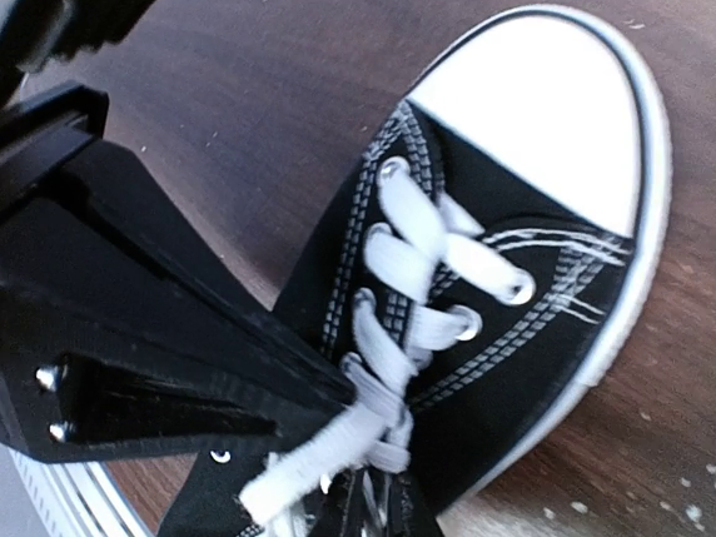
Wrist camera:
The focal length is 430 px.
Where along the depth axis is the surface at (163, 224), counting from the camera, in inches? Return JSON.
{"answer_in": 2.9}
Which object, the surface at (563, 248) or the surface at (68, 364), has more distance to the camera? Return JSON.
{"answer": "surface at (563, 248)"}
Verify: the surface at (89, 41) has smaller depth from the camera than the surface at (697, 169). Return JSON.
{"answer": true}
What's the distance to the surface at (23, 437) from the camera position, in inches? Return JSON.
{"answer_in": 2.6}
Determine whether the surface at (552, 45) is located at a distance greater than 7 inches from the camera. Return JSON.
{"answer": false}
